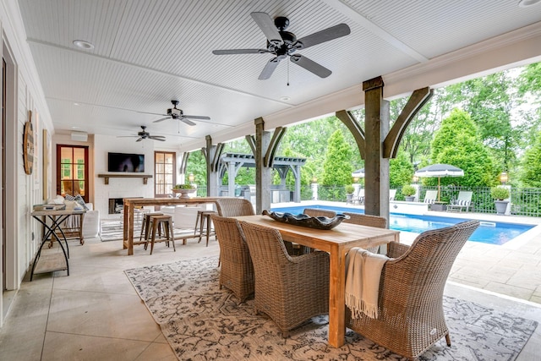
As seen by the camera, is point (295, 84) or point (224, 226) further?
point (295, 84)

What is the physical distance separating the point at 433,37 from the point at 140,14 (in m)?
2.89

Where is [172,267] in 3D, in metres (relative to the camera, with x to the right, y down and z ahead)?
(-1.32, 1.17, 3.76)

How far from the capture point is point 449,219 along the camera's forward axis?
8.62 meters

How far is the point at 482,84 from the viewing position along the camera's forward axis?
13.8 meters

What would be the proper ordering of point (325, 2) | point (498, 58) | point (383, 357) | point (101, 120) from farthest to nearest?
1. point (101, 120)
2. point (498, 58)
3. point (325, 2)
4. point (383, 357)

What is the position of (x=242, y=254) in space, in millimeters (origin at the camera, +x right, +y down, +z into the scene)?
(-269, 697, 2660)

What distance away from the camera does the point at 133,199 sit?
448cm

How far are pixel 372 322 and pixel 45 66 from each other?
475 cm

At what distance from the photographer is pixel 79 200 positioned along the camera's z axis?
19.0ft

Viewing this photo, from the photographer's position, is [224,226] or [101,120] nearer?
[224,226]

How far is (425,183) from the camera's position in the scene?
12.4 meters

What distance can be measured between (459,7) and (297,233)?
2.38 metres

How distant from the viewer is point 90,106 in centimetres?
572

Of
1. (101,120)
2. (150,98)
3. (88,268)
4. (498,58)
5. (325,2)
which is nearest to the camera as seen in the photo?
(325,2)

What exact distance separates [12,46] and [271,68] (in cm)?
245

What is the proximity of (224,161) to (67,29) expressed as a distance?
9093mm

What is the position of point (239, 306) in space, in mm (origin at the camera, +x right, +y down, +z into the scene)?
(-285, 1164, 2592)

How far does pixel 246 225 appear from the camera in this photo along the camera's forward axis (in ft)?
7.31

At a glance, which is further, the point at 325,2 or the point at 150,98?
the point at 150,98

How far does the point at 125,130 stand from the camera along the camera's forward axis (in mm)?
8391

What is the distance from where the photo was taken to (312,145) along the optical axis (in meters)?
22.1

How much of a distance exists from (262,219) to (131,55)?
98.2 inches
